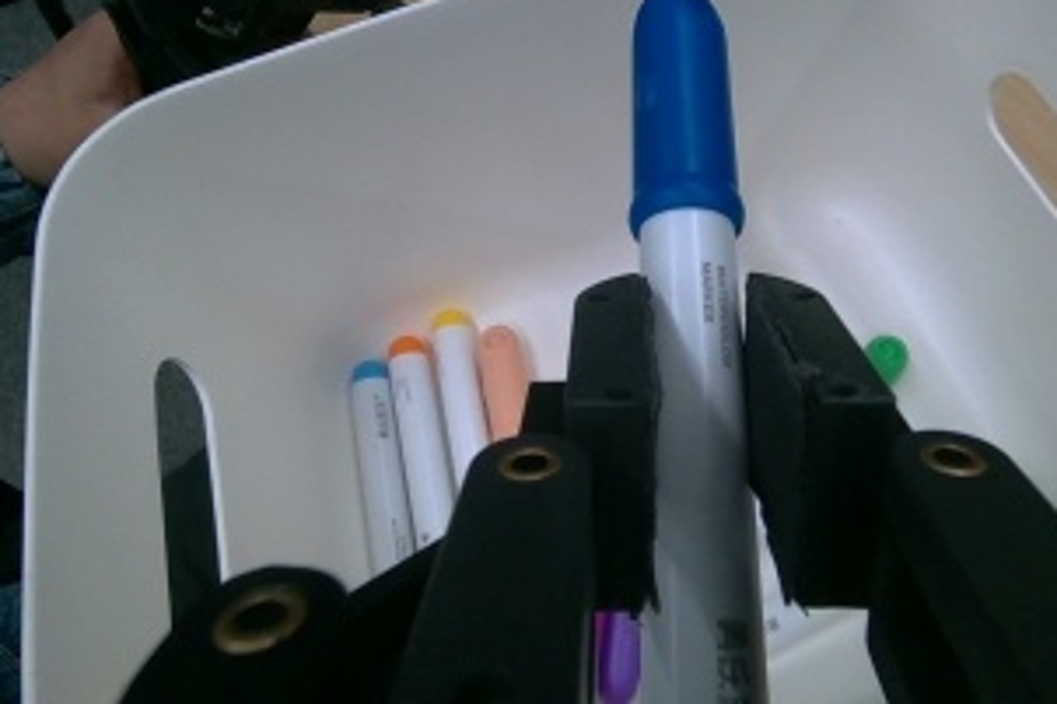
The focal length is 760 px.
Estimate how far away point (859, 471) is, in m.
0.076
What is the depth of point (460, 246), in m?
0.282
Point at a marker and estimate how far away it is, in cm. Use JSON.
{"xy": [705, 628], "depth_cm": 8.5}
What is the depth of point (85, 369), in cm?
16.9
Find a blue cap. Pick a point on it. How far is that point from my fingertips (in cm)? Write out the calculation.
Where the fingertips would meet: at (688, 342), depth ≈ 11.2 cm
Blue cap: at (684, 99), depth ≈ 12.4 cm
Ahead = object depth - fingertip depth = 12.4 - 11.2 = 1.2 cm
Right of the fingertips ≈ 0.0 cm
Down from the fingertips ≈ -3.9 cm
Straight-line distance = √(ahead² + right² + down²) = √(1.2² + 0.0² + (-3.9)²) = 4.1 cm
